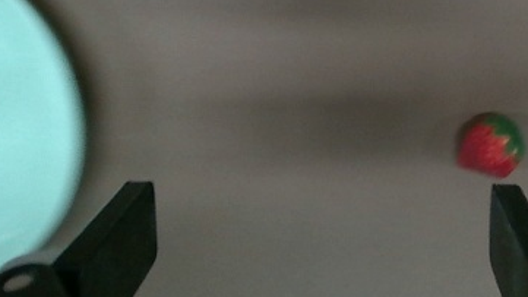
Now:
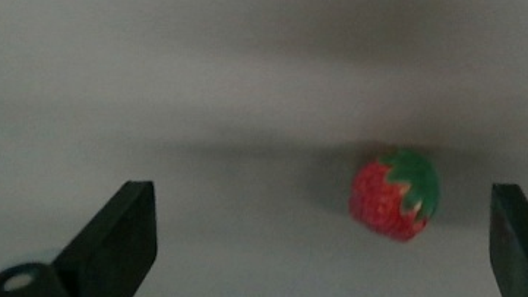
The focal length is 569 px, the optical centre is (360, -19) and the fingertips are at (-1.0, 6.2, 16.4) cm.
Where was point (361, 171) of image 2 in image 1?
[471, 130]
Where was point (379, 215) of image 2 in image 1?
[488, 160]
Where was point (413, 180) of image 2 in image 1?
[510, 134]
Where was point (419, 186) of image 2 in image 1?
[514, 138]
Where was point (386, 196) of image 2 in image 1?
[493, 146]
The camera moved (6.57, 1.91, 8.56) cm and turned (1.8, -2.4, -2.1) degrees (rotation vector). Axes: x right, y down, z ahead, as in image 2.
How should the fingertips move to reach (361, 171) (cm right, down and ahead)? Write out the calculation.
In image 1: (471, 130)
Lens distortion: small
With the camera's turn undone = (471, 130) rotated by (-1.8, 2.4, 2.1) degrees = (491, 155)
Shift in x = 491 - 361 = 130 px
Pixels from centre = 491 - 360 = 131 px
Depth = (focal length * move right - pixels from centre * move ahead) / shift = (569 * 6.57 - 131 * 8.56) / 130 = (3738.33 - 1121.36) / 130 = 2616.97 / 130 = 20.1 cm
Right of the camera = (x - centre x) * depth / focal length = (361 - 360) * 20.1 / 569 = 0.0 cm
Down from the camera = (y - centre y) * depth / focal length = (171 - (-19)) * 20.1 / 569 = 6.7 cm
Offset = (right, down, depth) - fingertips = (0.0, 6.7, 20.1) - (-1.0, 6.2, 16.4) = (1.0, 0.5, 3.7) cm
Between the fingers? no
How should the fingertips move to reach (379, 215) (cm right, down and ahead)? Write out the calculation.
In image 1: (488, 160)
Lens distortion: small
With the camera's turn undone = (488, 160) rotated by (-1.8, 2.4, 2.1) degrees = (508, 187)
Shift in x = 508 - 379 = 129 px
Pixels from centre = 508 - 360 = 148 px
Depth = (focal length * move right - pixels from centre * move ahead) / shift = (569 * 6.57 - 148 * 8.56) / 129 = (3738.33 - 1266.88) / 129 = 2471.45 / 129 = 19.2 cm
Right of the camera = (x - centre x) * depth / focal length = (379 - 360) * 19.2 / 569 = 0.6 cm
Down from the camera = (y - centre y) * depth / focal length = (215 - (-19)) * 19.2 / 569 = 7.9 cm
Offset = (right, down, depth) - fingertips = (0.6, 7.9, 19.2) - (-1.0, 6.2, 16.4) = (1.6, 1.7, 2.8) cm
Between the fingers? no
